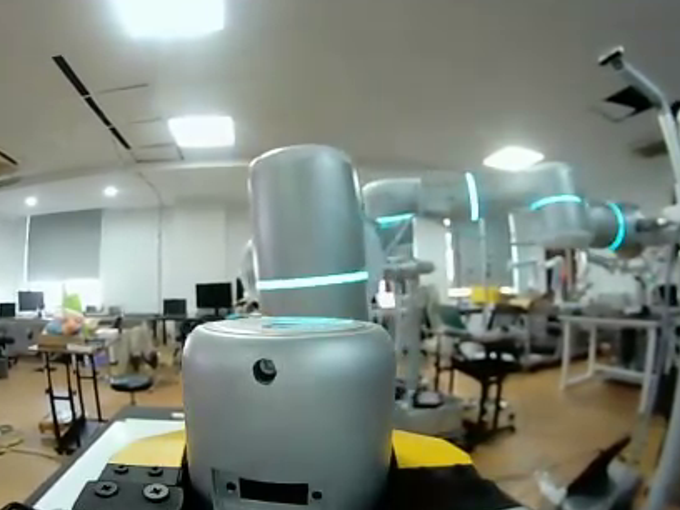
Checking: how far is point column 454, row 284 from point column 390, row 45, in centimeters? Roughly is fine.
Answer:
361 cm
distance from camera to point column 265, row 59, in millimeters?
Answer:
2177 mm
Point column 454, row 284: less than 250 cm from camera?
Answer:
no
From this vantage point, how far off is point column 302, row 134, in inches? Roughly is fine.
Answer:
138 in
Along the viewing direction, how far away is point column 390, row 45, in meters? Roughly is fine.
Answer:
2.11 m
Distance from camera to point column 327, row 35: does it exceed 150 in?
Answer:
no
